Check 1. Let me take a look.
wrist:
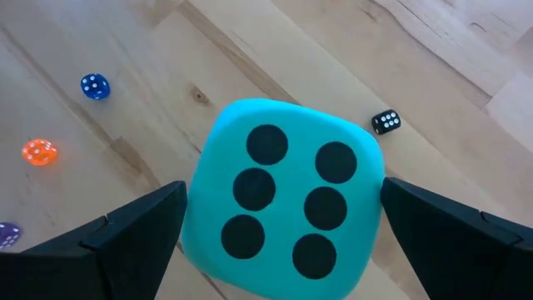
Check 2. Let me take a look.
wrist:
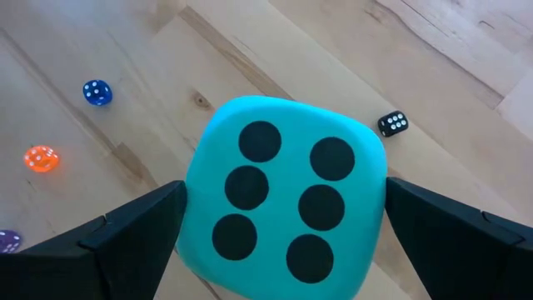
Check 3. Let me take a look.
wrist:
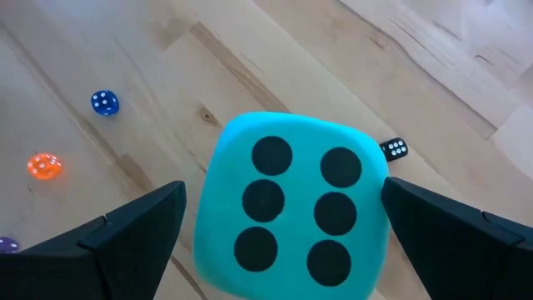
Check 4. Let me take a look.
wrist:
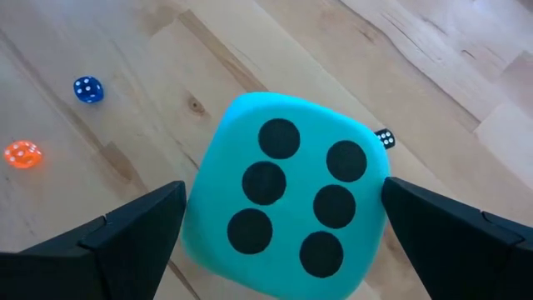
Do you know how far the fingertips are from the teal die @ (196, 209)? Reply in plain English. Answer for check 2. approx 1.5 in
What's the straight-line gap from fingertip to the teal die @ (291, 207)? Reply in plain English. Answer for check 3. I estimate 0.2 in.
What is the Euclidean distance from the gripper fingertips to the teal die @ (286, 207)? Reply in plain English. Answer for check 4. Estimated at 0.3 in.
